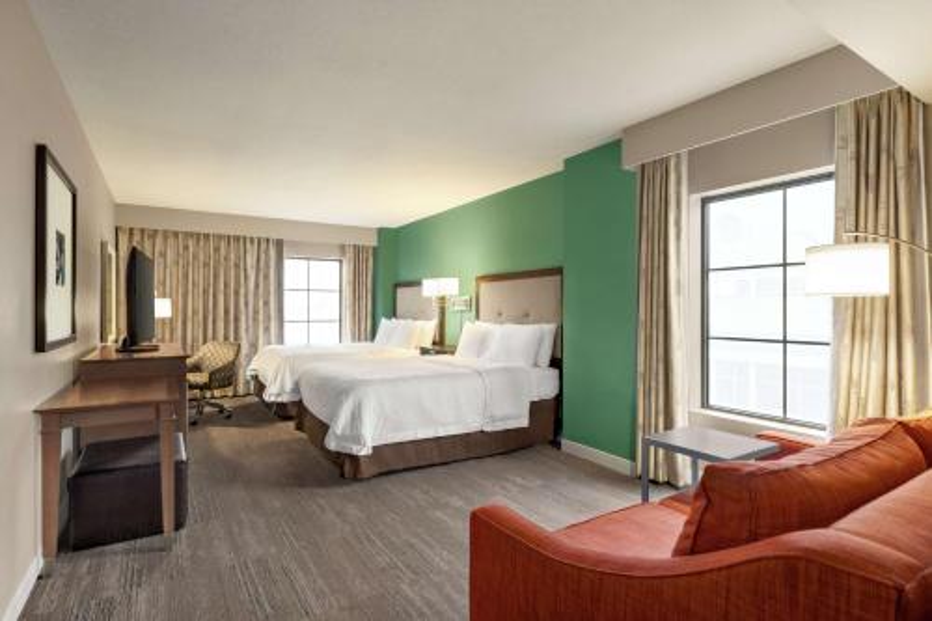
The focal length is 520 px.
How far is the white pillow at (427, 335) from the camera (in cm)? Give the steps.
Opposite edges: (428, 320), (427, 347)
Actual size ≈ 35.5 cm
Size in pixels = sqrt((428 - 427)^2 + (347 - 320)^2) = 27 px
Depth = focal length * actual size / size in pixels = 520 * 35.5 / 27 = 683.7 cm
